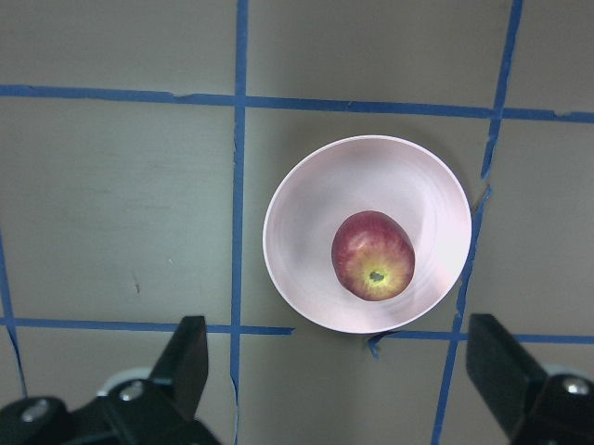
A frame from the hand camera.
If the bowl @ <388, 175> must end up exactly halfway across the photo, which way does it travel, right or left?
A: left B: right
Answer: A: left
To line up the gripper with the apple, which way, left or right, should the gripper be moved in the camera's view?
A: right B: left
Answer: A: right
